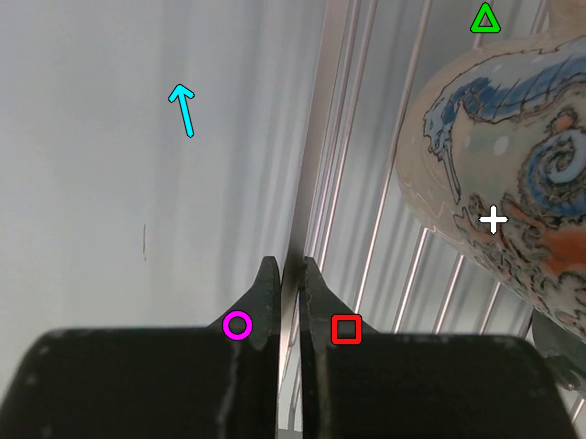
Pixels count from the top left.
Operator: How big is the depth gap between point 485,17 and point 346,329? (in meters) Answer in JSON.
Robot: {"estimate_m": 0.141}
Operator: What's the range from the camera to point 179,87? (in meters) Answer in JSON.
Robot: {"estimate_m": 0.194}
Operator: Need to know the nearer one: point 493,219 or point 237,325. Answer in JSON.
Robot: {"estimate": "point 237,325"}
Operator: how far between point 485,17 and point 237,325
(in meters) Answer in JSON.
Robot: {"estimate_m": 0.191}
